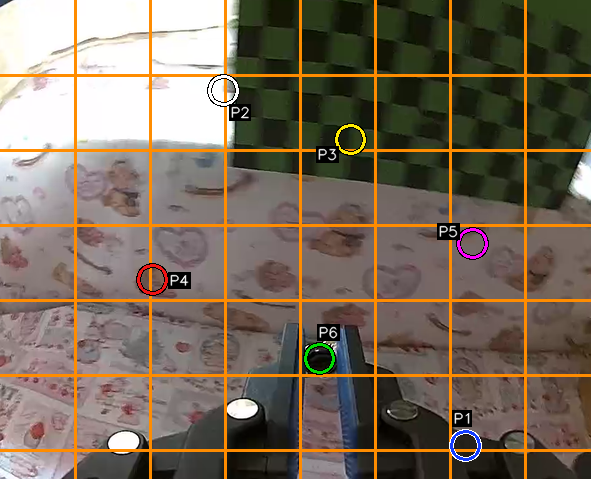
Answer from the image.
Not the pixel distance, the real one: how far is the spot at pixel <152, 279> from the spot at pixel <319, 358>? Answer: approximately 16.6 cm
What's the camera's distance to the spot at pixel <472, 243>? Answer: approximately 20.9 cm
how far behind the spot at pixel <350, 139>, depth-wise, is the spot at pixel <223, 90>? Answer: approximately 11.1 cm
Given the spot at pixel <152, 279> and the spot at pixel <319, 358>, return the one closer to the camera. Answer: the spot at pixel <319, 358>
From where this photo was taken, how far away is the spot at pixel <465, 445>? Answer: approximately 6.5 cm
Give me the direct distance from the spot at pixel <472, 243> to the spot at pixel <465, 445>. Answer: approximately 16.4 cm
